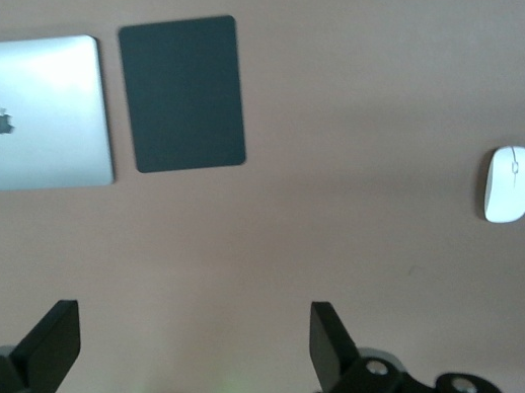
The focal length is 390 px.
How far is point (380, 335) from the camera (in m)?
0.64
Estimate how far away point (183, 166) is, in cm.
57.9
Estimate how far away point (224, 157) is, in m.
0.57
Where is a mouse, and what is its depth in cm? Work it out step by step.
Location: (509, 183)
Endpoints: (505, 222), (515, 145)
Size in pixels = sqrt((515 - 505)^2 + (222 - 145)^2) = 78 px
Real size ≈ 11.3 cm
Distance = focal length * real size / size in pixels = 390 * 11.3 / 78 = 56.5 cm
